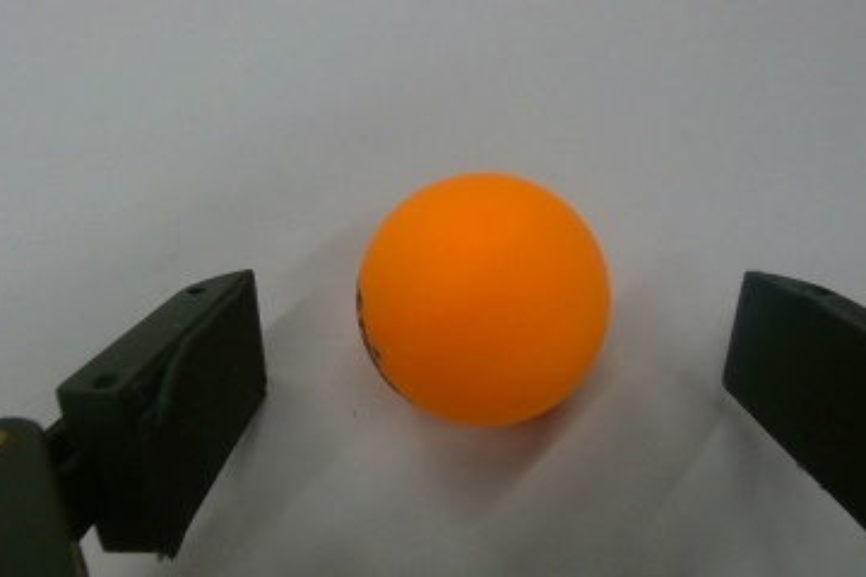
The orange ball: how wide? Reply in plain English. Roughly 3.8 cm.
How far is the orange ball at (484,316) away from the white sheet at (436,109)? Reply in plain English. Somewhere around 7.8 cm.
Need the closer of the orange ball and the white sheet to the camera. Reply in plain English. The orange ball is nearer the lens.
